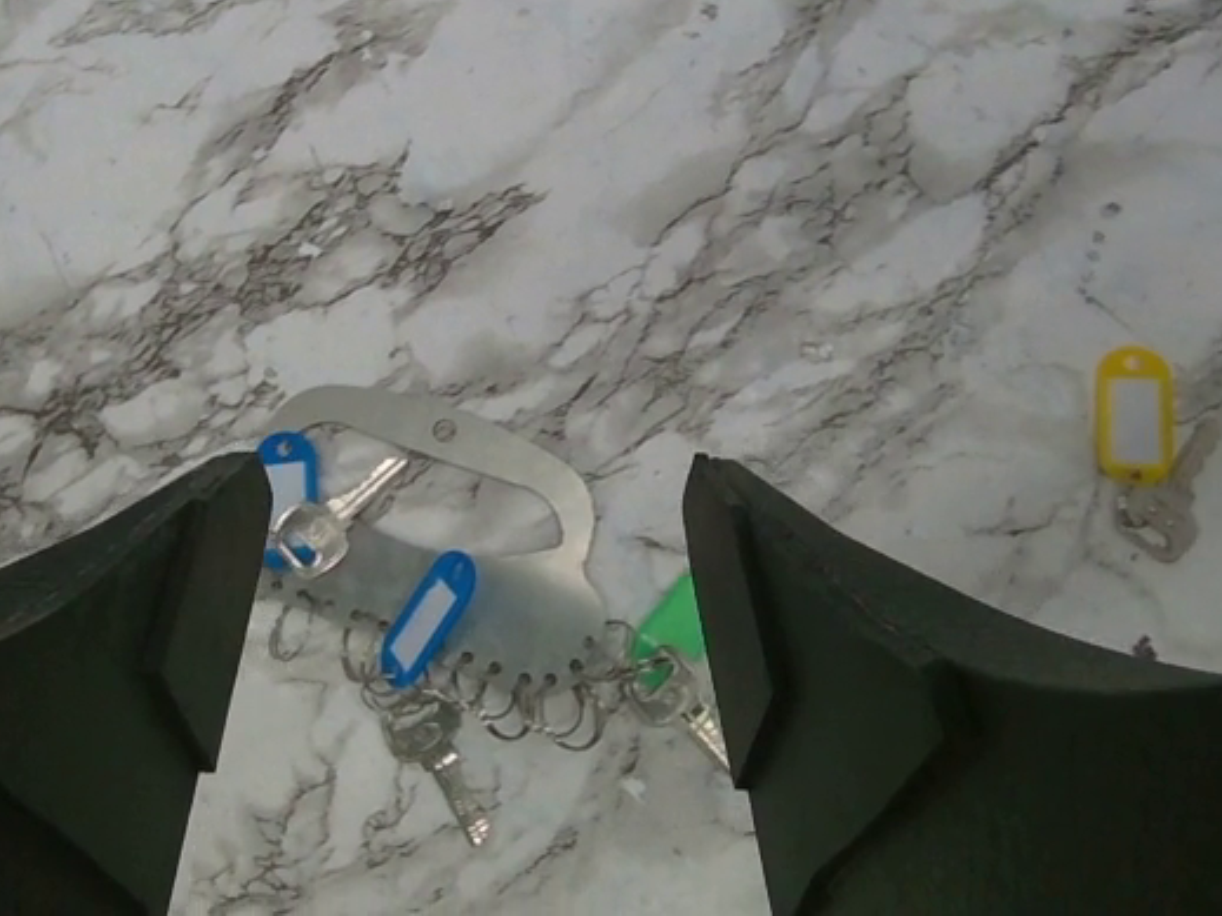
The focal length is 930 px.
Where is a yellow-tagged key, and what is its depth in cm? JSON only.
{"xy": [1136, 413], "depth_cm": 31.2}
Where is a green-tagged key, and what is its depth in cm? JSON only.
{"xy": [669, 620], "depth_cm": 30.9}
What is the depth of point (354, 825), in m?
0.30
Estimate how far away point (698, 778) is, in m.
0.30
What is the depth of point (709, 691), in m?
0.30
